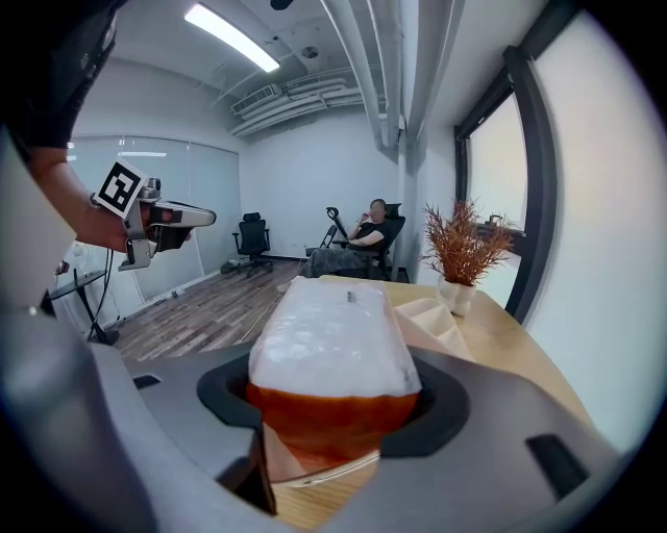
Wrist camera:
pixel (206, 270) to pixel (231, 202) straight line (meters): 1.39
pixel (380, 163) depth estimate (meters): 2.11
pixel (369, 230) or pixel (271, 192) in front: pixel (369, 230)
